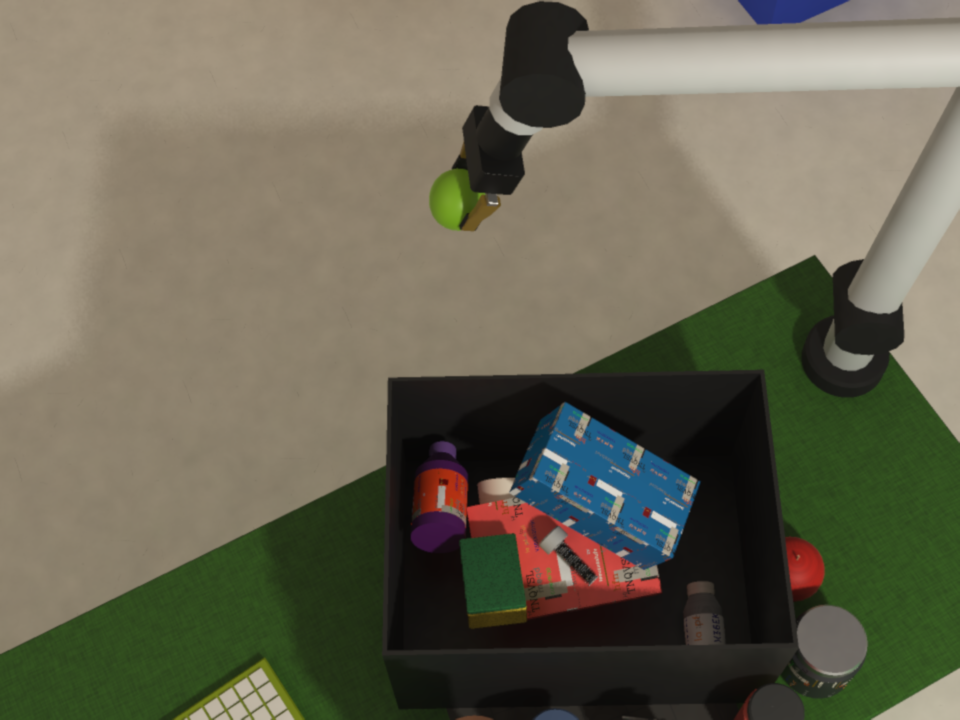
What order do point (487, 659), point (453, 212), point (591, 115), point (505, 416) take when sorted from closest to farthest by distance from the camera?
point (487, 659), point (453, 212), point (505, 416), point (591, 115)

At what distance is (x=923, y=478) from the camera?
5.302 ft

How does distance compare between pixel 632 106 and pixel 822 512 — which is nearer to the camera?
pixel 822 512

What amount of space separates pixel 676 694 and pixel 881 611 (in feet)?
0.883

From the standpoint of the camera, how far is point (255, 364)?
2.448m

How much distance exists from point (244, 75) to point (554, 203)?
27.50 inches

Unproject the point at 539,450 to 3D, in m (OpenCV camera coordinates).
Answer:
(0.061, 0.092, 1.387)

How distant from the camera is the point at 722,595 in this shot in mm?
1551

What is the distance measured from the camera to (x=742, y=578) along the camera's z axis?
1.560 metres

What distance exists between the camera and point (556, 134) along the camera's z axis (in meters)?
2.672

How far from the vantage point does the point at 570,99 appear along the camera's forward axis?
1.222 m

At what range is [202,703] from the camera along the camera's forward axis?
1.495 metres

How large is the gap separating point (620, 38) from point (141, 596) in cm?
84.1

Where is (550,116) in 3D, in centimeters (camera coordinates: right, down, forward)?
(6.5, -22.3, 124.6)

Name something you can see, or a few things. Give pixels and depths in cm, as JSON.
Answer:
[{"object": "sponge", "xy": [493, 581], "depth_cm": 141.0}]

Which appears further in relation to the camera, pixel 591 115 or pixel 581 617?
pixel 591 115

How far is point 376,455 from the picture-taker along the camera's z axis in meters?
2.360

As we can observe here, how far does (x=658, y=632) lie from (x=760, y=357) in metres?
0.381
